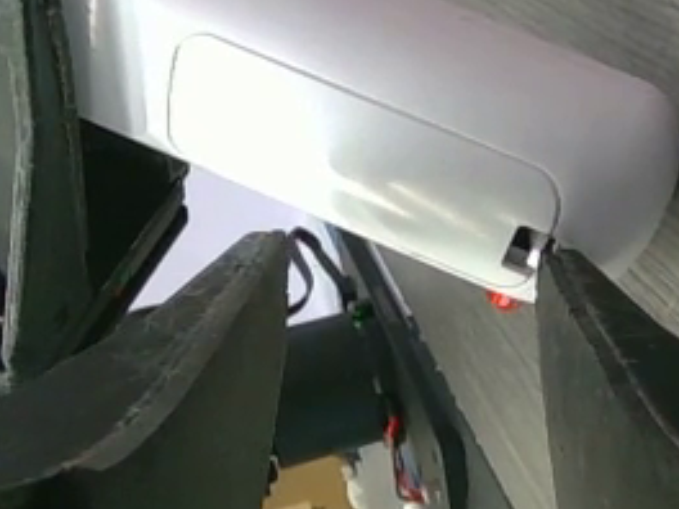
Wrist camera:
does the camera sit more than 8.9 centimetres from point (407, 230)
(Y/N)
Y.
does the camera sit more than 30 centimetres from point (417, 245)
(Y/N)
N.
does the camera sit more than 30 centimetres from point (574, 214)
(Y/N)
N.
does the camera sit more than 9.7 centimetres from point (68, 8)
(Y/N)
Y.
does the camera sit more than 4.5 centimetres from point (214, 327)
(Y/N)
Y.
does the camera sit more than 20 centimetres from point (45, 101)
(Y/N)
N.
